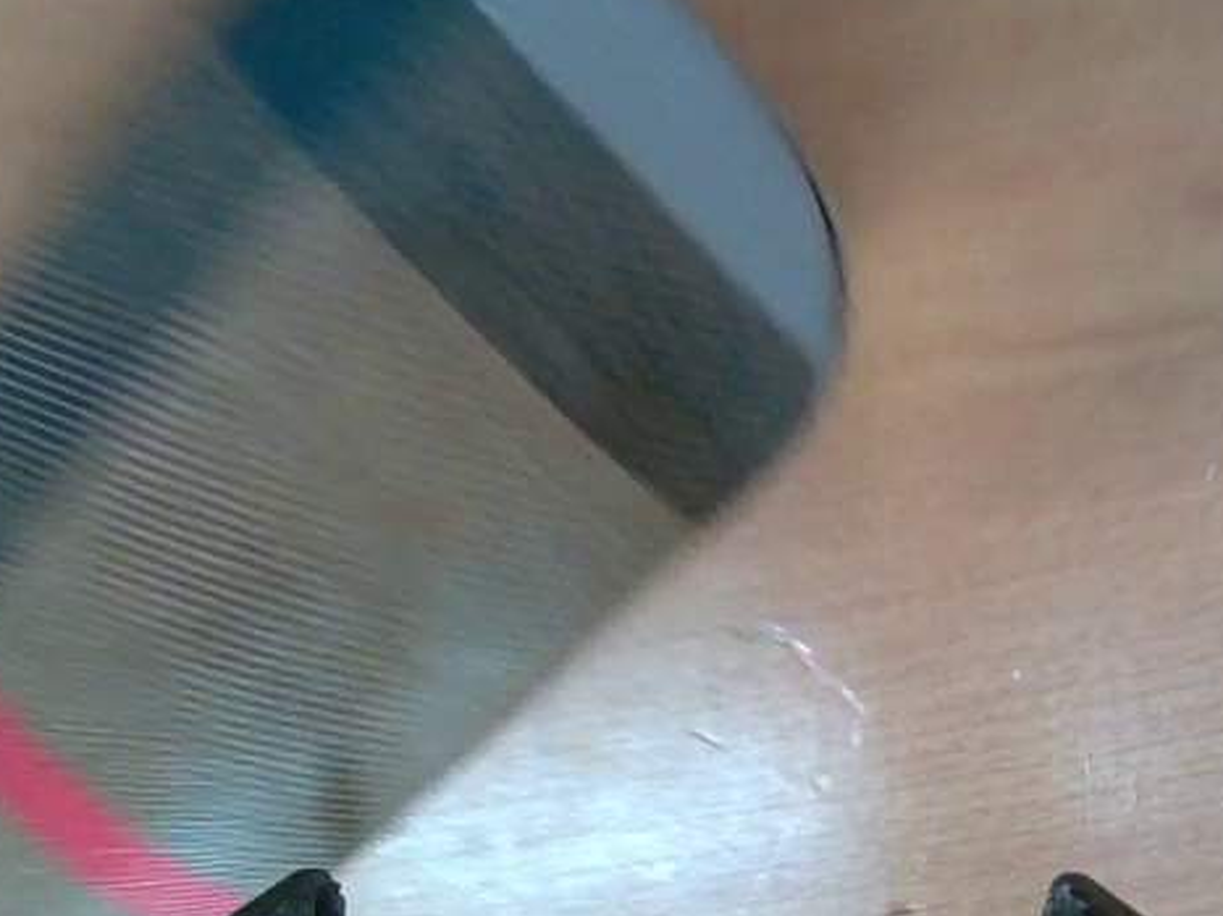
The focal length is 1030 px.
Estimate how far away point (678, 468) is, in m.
0.120
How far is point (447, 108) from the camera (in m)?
0.103
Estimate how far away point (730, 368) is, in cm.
11.5
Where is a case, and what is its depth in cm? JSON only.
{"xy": [279, 513], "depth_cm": 12.3}
